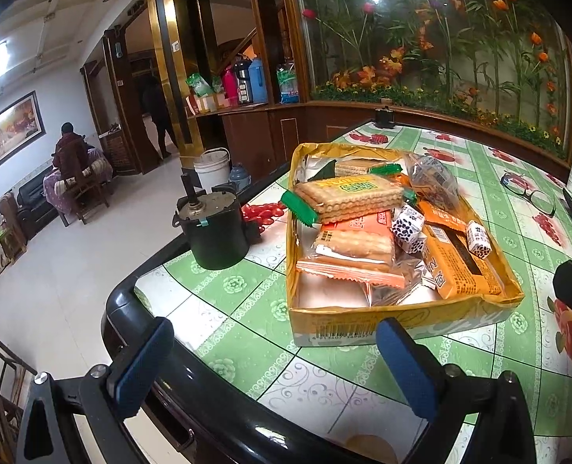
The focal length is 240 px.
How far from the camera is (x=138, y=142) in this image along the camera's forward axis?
2959mm

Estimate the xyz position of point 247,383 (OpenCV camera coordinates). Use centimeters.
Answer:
(-2.4, 9.6, 13.0)

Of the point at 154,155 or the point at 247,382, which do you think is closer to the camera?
the point at 247,382

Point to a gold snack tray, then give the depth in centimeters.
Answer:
(406,317), 12.0 centimeters

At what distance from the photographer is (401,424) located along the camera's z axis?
0.307ft

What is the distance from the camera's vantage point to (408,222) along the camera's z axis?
15.6 cm

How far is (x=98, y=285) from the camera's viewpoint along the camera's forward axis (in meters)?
1.280

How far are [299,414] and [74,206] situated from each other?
10.694ft

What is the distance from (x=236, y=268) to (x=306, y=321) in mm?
111

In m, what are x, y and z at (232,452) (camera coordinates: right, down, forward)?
(-0.028, 0.120, 0.087)

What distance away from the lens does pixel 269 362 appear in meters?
0.141

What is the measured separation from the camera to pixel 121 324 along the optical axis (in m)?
0.164

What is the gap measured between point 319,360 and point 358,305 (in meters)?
0.052

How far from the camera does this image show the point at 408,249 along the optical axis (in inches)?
6.67

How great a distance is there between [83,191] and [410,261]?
321.0 centimetres

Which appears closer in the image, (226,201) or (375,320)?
(375,320)

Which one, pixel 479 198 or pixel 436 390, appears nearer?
pixel 436 390

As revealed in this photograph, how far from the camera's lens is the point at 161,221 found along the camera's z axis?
1.857 metres
